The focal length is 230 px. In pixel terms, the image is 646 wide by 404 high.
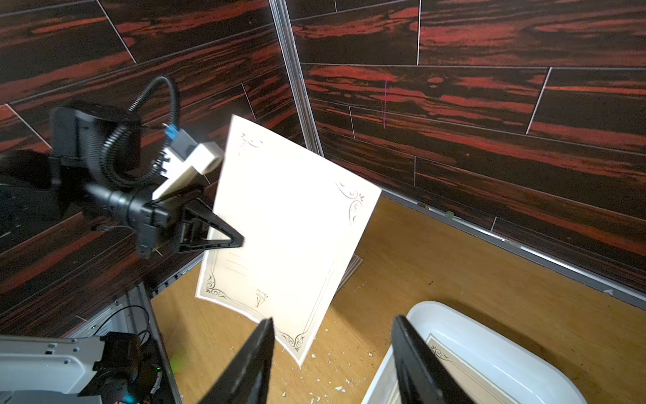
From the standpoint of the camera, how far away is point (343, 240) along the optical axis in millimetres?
260

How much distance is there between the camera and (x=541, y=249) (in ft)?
1.734

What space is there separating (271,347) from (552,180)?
58.0 centimetres

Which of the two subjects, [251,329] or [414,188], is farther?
[414,188]

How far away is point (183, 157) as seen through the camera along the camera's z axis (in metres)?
0.266

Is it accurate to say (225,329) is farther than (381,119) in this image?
No

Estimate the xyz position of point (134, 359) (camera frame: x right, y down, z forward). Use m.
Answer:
(-0.360, 0.277, 0.420)

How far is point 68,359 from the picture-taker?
358 mm

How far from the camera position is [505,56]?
386mm

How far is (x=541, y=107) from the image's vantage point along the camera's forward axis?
390mm

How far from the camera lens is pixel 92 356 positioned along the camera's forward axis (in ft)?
1.239

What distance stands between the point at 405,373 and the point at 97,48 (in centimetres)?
73.1

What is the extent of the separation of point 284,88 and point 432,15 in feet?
1.687

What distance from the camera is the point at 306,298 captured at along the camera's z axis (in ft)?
0.970

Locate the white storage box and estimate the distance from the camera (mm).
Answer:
(490, 332), 378 mm

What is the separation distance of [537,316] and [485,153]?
319 millimetres

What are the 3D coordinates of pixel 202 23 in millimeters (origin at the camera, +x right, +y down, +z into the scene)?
(-320, -423, 578)

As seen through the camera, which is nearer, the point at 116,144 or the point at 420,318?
the point at 116,144
